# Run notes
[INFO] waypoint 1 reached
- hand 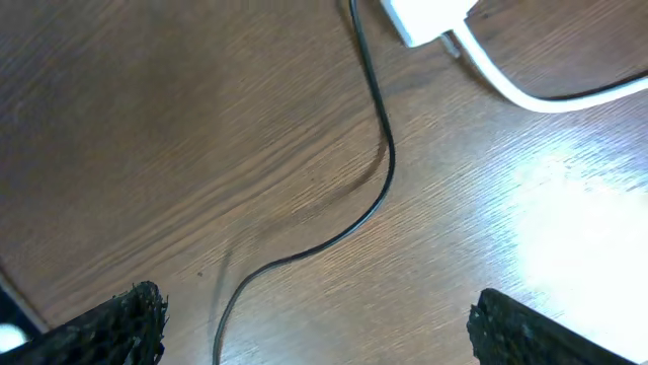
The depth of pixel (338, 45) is 24 cm.
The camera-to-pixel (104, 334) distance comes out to 7 cm.
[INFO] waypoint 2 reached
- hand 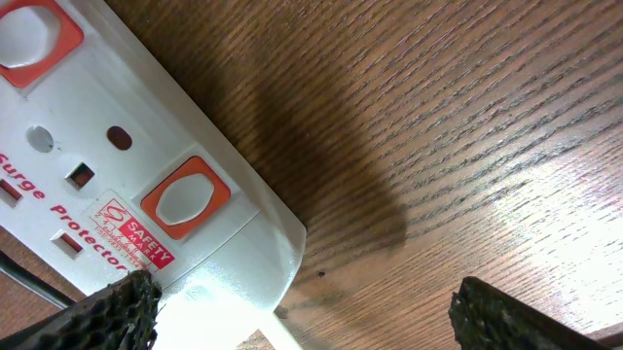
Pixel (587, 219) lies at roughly 11 cm from the camera.
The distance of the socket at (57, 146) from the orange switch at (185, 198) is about 4 cm.
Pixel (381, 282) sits 13 cm from the camera.
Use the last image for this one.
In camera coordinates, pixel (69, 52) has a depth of 8 cm.
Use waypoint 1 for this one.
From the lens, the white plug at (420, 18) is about 21 cm away.
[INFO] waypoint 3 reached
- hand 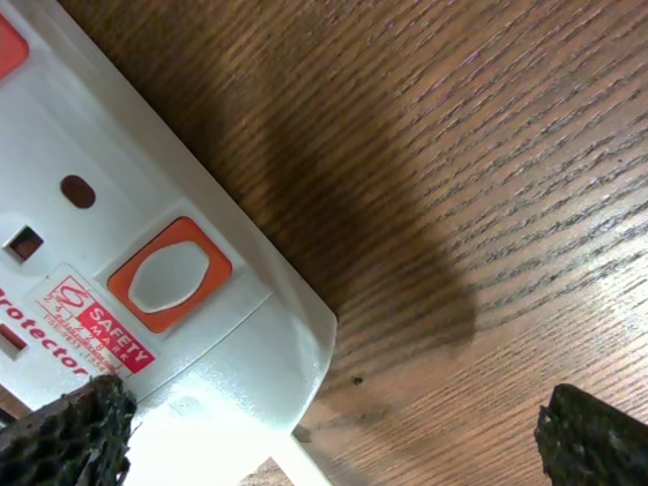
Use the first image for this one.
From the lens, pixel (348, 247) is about 27 cm away.
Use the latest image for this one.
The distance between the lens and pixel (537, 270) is 11 cm.
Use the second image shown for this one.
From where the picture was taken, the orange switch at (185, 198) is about 9 cm away.
